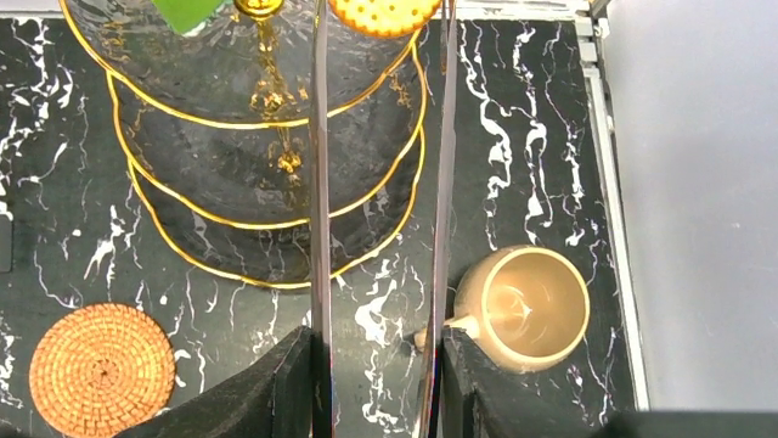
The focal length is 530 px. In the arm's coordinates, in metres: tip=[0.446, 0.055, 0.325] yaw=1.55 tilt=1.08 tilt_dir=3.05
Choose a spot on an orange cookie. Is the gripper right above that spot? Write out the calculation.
Orange cookie: at (383, 5)
Where the gripper would land: (345, 368)
Offset right in the image ≈ -0.001 m
Offset up in the image ≈ 0.087 m
Image right, in the arm's axes = (cos(yaw), sin(yaw)) = (cos(1.55), sin(1.55)) = (0.021, 1.000)
Image up, in the arm's axes = (-sin(yaw), cos(yaw)) = (-1.000, 0.021)
Move = offset right × image right + offset up × image up = -0.001 × (0.021, 1.000) + 0.087 × (-1.000, 0.021) = (-0.087, 0.001) m
Goal = tip + move = (0.446, 0.055) + (-0.087, 0.001) = (0.359, 0.056) m
Distance to move = √((-0.087)² + 0.001²) = 0.087 m
Lined up (within 0.02 m)? 0.087 ≥ 0.02, so no
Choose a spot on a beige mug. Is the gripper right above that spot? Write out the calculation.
Beige mug: at (523, 295)
Where the gripper would land: (345, 368)
Offset right in the image ≈ 0.155 m
Offset up in the image ≈ 0.063 m
Image right, in the arm's axes = (cos(yaw), sin(yaw)) = (cos(1.55), sin(1.55)) = (0.021, 1.000)
Image up, in the arm's axes = (-sin(yaw), cos(yaw)) = (-1.000, 0.021)
Move = offset right × image right + offset up × image up = 0.155 × (0.021, 1.000) + 0.063 × (-1.000, 0.021) = (-0.060, 0.156) m
Goal = tip + move = (0.446, 0.055) + (-0.060, 0.156) = (0.386, 0.211) m
Distance to move = √((-0.060)² + 0.156²) = 0.167 m
Lined up (within 0.02 m)? 0.167 ≥ 0.02, so no
